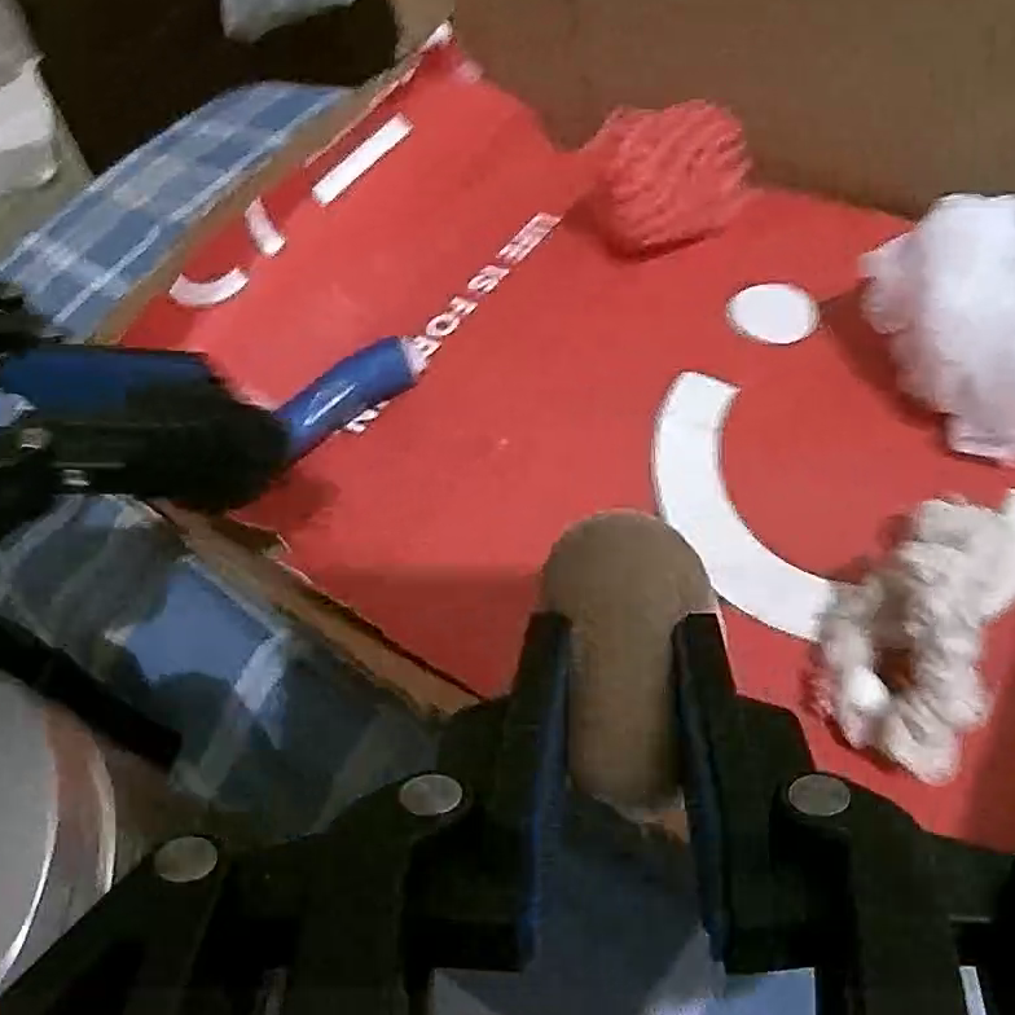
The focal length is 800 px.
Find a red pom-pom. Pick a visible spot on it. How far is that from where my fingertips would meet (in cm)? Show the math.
Where the fingertips would meet: pixel (622, 657), depth: about 12.9 cm
Red pom-pom: pixel (669, 174), depth: about 28.8 cm
Forward = object depth - fingertip depth = 28.8 - 12.9 = 15.9 cm
Right of the fingertips: about 1.9 cm
Down from the fingertips: about -13.5 cm
Distance = sqrt(forward^2 + right^2 + down^2) = sqrt(15.9^2 + 1.9^2 + (-13.5)^2) = 20.9 cm
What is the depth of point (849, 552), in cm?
22.6
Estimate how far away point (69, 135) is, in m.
0.839
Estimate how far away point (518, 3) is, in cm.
33.4
